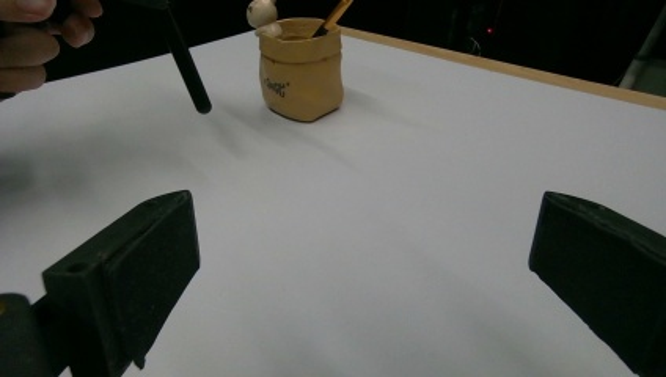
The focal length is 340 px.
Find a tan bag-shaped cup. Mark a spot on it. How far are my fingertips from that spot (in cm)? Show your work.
Where the fingertips would meet: at (359, 208), depth: about 11.2 cm
Tan bag-shaped cup: at (302, 58), depth: about 29.0 cm
Ahead = object depth - fingertip depth = 29.0 - 11.2 = 17.8 cm
Right of the fingertips: about -3.4 cm
Down from the fingertips: about -11.7 cm
Total distance = sqrt(ahead^2 + right^2 + down^2) = sqrt(17.8^2 + (-3.4)^2 + (-11.7)^2) = 21.6 cm
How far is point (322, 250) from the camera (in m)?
0.20
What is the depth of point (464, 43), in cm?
178.9
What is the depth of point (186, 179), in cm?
26.5
